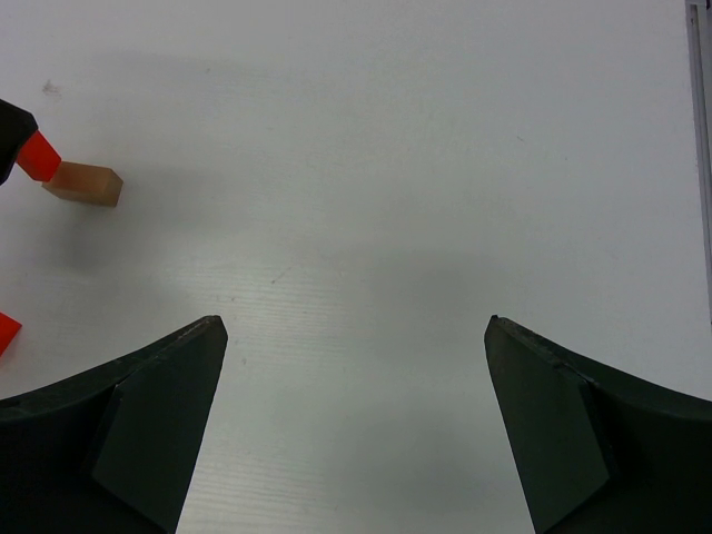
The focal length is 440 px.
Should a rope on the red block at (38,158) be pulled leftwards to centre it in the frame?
No
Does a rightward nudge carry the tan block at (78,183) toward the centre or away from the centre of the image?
Toward the centre
